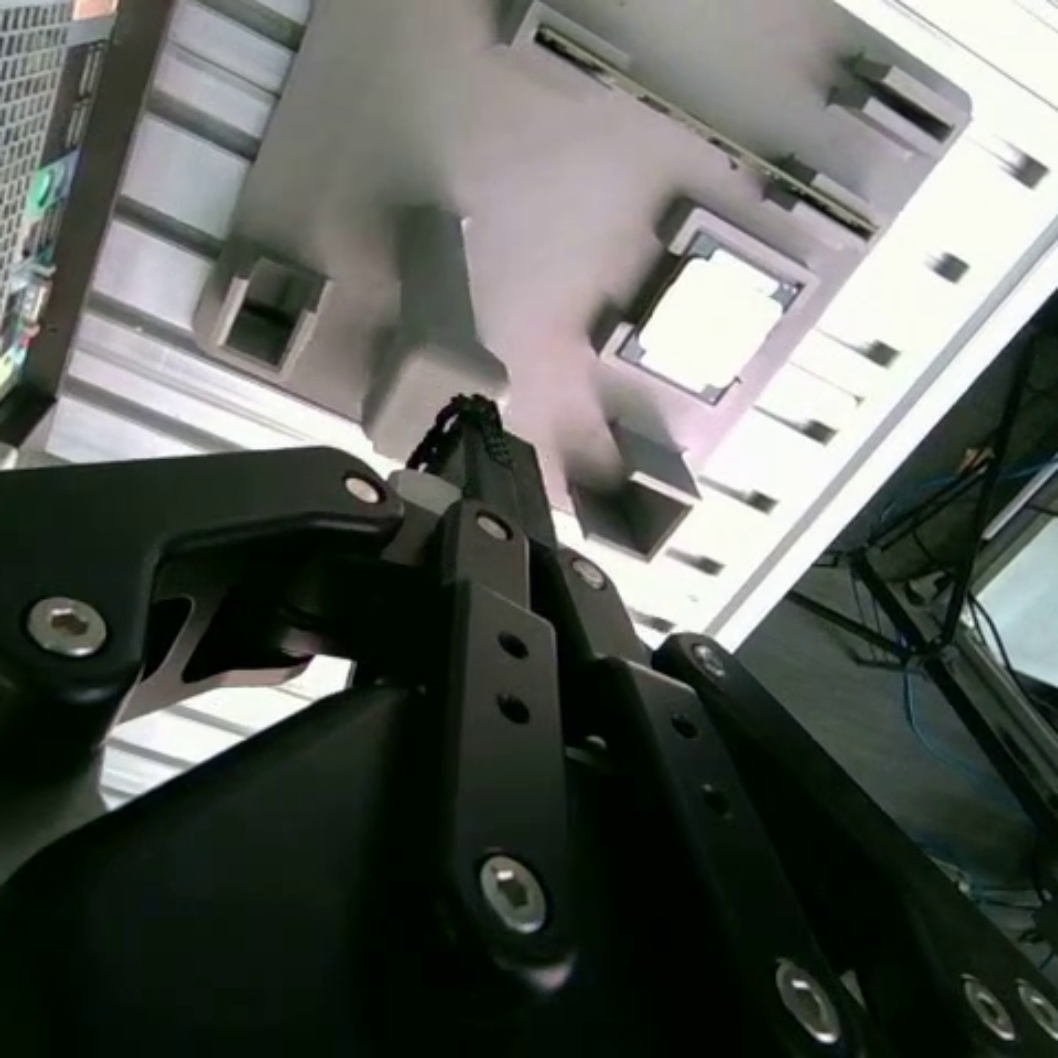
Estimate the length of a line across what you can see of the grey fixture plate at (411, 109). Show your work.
Physical span ≈ 21.5 cm
Edges: (277, 115), (730, 424)
Apparent span = √((730 - 277)² + (424 - 115)²) = 548 px
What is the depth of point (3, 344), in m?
0.298
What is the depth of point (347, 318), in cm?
34.0
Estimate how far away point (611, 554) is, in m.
0.410
